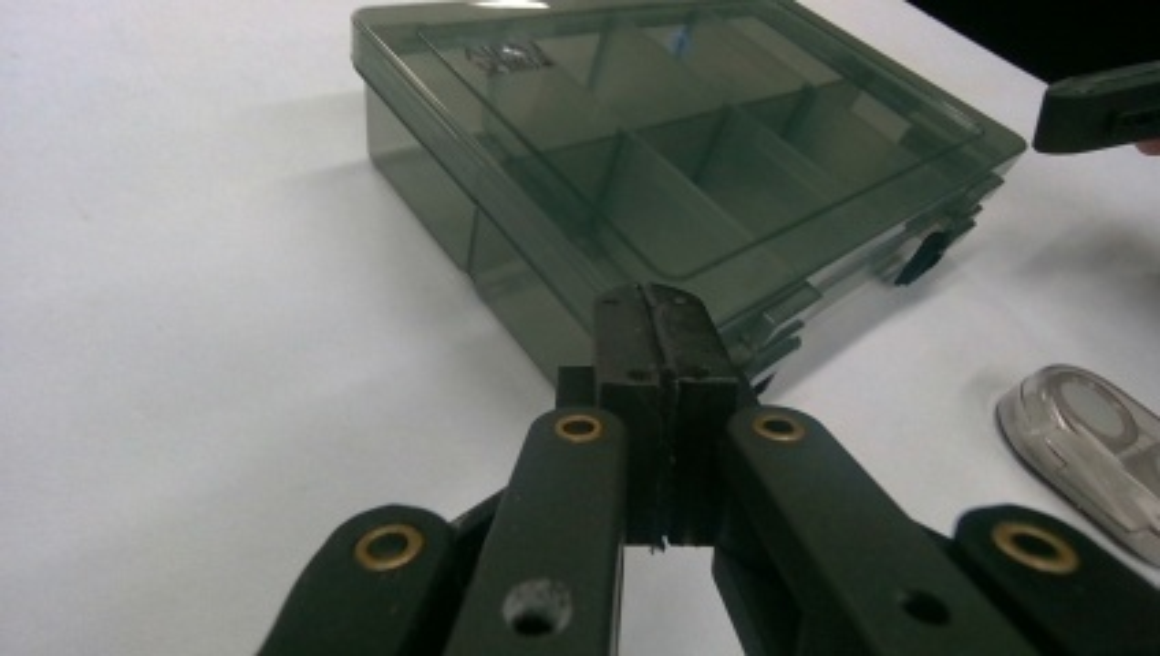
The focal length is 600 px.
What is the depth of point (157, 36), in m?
0.211
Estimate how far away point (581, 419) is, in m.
0.072
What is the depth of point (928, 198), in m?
0.179
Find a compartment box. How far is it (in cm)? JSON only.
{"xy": [690, 146], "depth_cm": 19.3}
